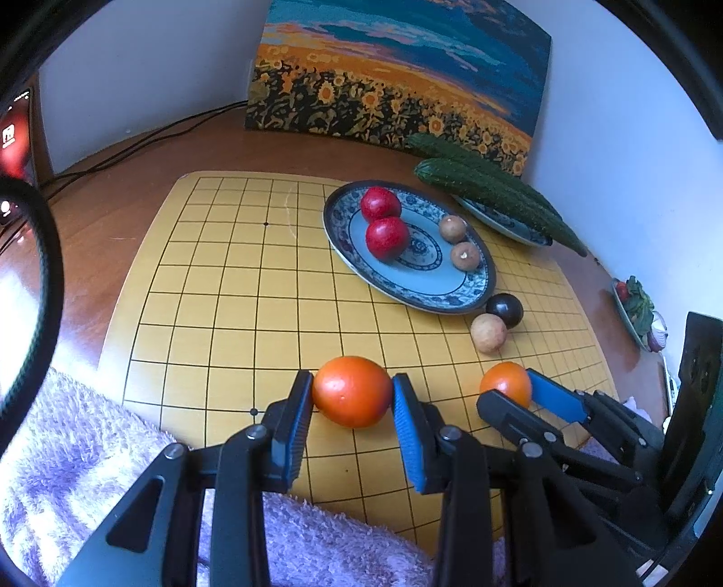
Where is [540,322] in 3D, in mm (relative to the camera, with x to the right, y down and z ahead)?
(182, 15, 217)

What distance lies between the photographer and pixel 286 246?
0.608 feet

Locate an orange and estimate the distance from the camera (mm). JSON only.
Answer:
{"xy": [351, 390], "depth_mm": 104}

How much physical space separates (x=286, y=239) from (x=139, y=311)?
0.112 meters

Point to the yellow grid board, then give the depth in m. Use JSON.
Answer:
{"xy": [253, 289], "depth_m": 0.159}

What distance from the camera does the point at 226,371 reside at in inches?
4.98

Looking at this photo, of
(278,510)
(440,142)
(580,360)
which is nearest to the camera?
(278,510)

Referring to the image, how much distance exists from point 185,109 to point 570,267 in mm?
634

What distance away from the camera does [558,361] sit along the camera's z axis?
0.195 m

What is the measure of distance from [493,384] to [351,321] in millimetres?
92

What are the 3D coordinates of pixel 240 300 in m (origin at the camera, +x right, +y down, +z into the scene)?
(-0.063, -0.003, 0.151)

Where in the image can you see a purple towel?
(91, 465)

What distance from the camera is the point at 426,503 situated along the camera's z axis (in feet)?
0.362

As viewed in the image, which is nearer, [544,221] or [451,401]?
[451,401]

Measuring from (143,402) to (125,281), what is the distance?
8.3 cm

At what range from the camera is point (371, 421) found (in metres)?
0.107

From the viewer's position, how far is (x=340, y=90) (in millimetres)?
291

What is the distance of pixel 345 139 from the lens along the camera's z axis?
0.340m

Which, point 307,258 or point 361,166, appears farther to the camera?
point 361,166

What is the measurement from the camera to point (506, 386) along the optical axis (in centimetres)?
13.3
